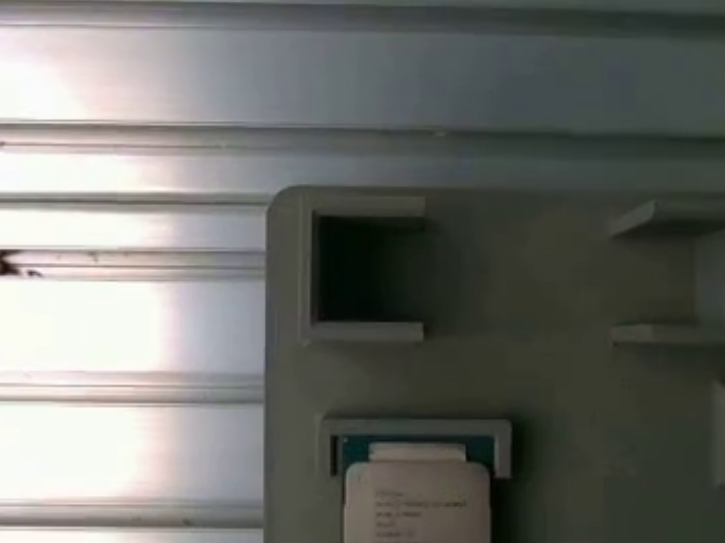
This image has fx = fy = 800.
Operator: In this picture, how far from the camera is the point at 138,116? No need to be exact.
Robot: 26 cm
Operator: How far are the point at 533,140 and the point at 294,306 from each other? No need to be exact.
Robot: 9 cm
Operator: Can you tell how far the point at 306,541 is from the camera? No need to be exact.
Robot: 24 cm
Operator: depth of the point at 69,183
No need to be exact.
Robot: 26 cm
Operator: How far off is the point at 391,51 from whoever took this picture? No need to be exact.
Robot: 26 cm
